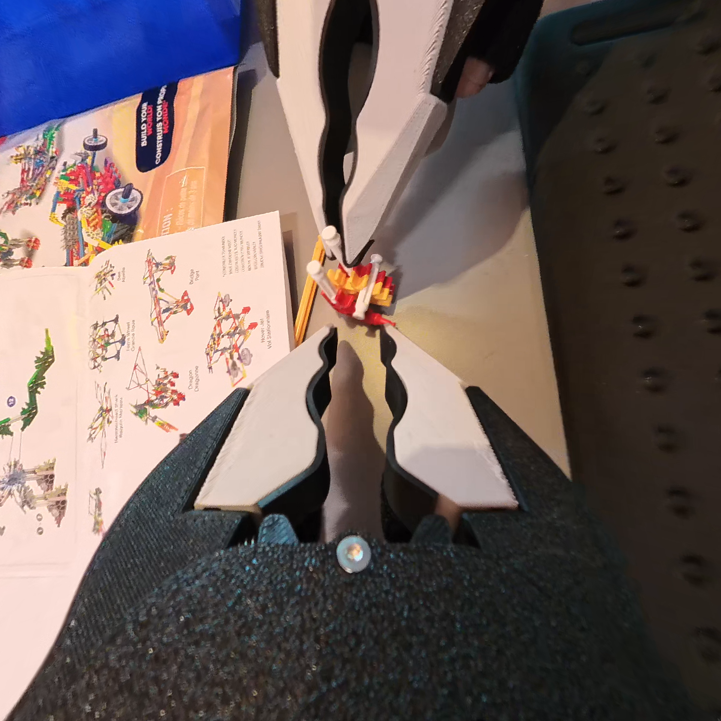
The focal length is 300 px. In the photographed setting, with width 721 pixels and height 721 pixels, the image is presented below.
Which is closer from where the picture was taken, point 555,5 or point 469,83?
point 469,83

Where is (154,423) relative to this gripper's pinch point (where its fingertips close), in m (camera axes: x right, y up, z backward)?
(-0.113, -0.050, -0.014)

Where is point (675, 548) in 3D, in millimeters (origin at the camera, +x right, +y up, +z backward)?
(112, -67, -108)

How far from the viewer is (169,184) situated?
0.198 m

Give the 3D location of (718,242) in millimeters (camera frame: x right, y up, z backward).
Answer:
(145, 48, -123)

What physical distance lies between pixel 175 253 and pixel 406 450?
0.608 ft

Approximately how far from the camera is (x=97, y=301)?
7.52 inches

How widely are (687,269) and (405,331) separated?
0.118 m

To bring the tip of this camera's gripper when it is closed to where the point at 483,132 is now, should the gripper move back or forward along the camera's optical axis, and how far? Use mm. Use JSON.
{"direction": "forward", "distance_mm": 24}

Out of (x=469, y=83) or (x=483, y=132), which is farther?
(x=483, y=132)

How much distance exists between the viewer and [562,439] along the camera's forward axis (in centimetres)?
13.8

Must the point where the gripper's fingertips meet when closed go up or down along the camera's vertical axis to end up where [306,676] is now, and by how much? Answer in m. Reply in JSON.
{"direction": "down", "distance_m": 0.056}

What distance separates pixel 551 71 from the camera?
0.154 m

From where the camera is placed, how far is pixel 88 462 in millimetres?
177

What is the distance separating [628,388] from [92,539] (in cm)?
27.4

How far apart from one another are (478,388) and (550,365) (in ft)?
0.243

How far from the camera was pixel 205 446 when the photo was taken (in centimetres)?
7.6

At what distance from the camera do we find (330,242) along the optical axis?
0.417 feet

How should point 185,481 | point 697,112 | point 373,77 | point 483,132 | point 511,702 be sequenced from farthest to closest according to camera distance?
point 483,132, point 697,112, point 373,77, point 185,481, point 511,702

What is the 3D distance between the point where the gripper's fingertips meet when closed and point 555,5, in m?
0.229

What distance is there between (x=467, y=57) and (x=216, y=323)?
15.4cm

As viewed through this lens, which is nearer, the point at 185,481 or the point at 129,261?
the point at 185,481

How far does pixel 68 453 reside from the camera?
18.4 centimetres

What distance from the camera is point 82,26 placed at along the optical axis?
0.199 m

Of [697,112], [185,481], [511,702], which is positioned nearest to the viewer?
[511,702]

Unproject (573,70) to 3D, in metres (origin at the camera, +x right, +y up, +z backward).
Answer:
(0.106, 0.144, -0.151)

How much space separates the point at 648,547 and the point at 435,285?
13.8cm
